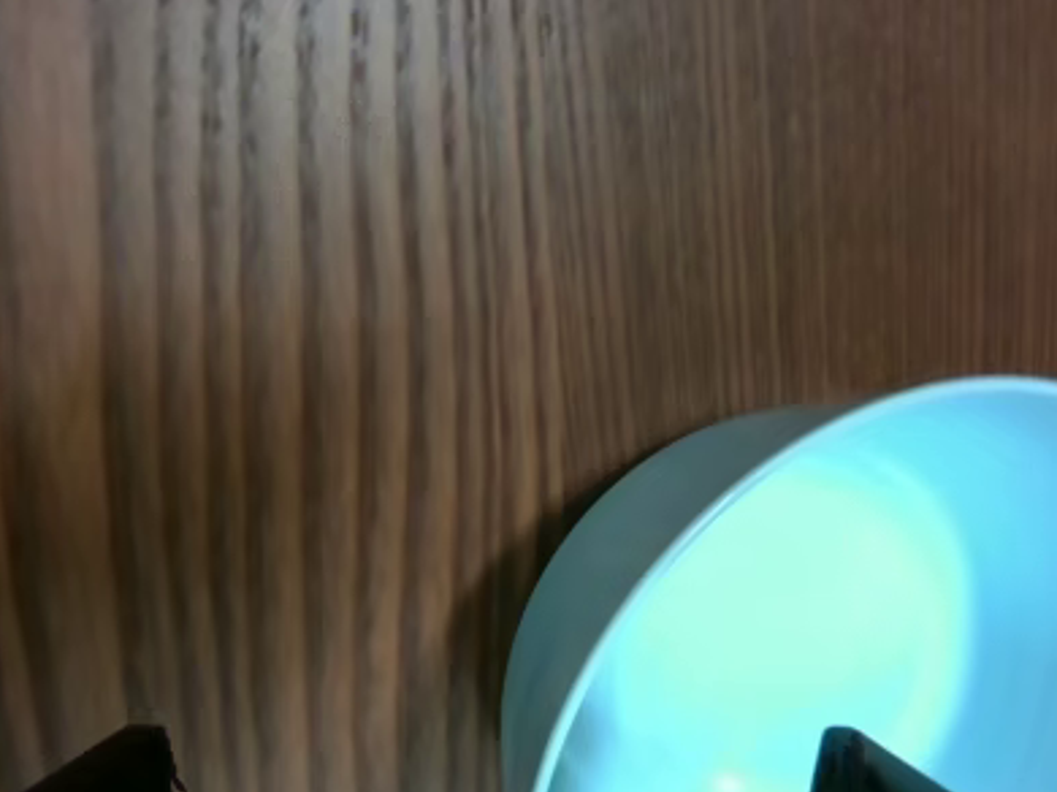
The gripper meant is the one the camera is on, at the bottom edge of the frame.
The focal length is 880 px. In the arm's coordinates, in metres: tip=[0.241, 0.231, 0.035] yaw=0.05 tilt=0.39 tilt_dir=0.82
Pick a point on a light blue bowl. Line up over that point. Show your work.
Light blue bowl: at (933, 568)
Where the gripper would land: (405, 609)
Offset right in the picture: about 0.101 m
Offset up in the picture: about 0.000 m
Picture right, in the arm's axes = (cos(yaw), sin(yaw)) = (cos(0.05), sin(0.05)) = (0.999, 0.050)
Picture up, in the arm's axes = (-sin(yaw), cos(yaw)) = (-0.050, 0.999)
Move = offset right * picture right + offset up * picture up = 0.101 * (0.999, 0.050) + 0.000 * (-0.050, 0.999) = (0.101, 0.005) m
Target = tip + move = (0.241, 0.231) + (0.101, 0.005) = (0.342, 0.236) m
Distance to move = sqrt(0.101^2 + 0.005^2) = 0.101 m
Lined up already (within 0.02 m)? 0.101 >= 0.02, so no
